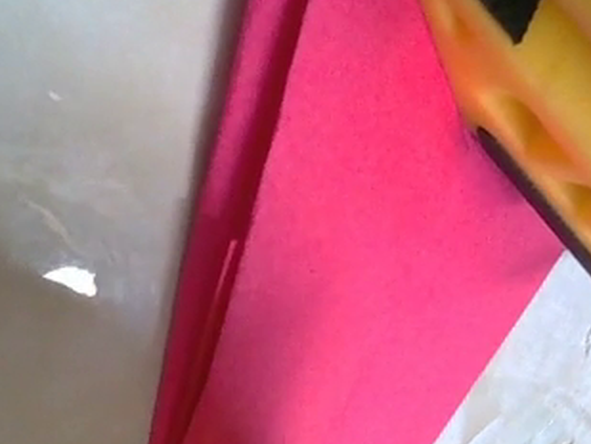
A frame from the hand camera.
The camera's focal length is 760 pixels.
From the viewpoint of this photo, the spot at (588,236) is 90 mm away.
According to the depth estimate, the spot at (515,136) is 84 mm from the camera.
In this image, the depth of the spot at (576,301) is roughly 152 mm.
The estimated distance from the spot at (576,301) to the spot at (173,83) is 116 mm.
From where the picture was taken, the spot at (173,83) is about 61 mm away.
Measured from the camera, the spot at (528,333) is 139 mm away.
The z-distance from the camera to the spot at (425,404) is 115 mm.
